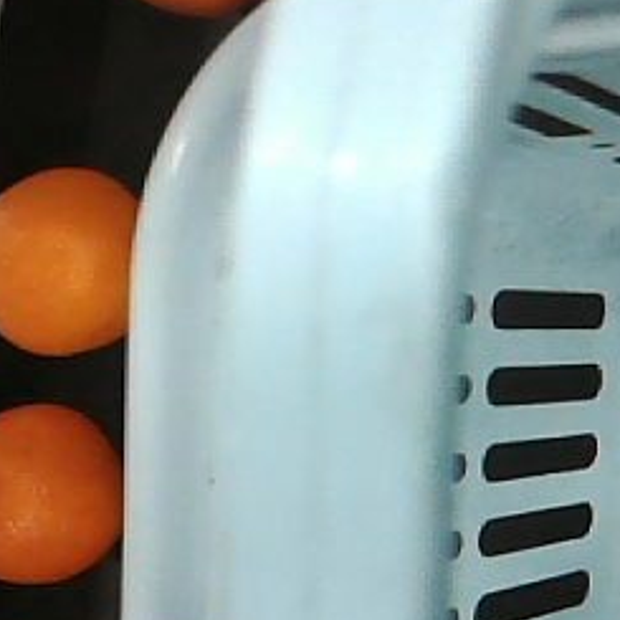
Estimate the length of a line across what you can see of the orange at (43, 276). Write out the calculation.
Physical span ≈ 9.1 cm
Opposite edges: (37, 353), (53, 169)
Apparent span = √((53 − 37)² + (353 − 169)²) = 185 px
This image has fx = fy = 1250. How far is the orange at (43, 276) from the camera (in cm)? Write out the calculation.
Depth = focal length × physical span ÷ apparent span = 1250 × 9.1 ÷ 185 = 61.5 cm
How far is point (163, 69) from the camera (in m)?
0.652
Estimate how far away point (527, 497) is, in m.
0.294
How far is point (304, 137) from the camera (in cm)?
7.5
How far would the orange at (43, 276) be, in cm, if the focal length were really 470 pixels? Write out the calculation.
Depth = focal length × physical span ÷ apparent span = 470 × 9.1 ÷ 185 = 23.1 cm
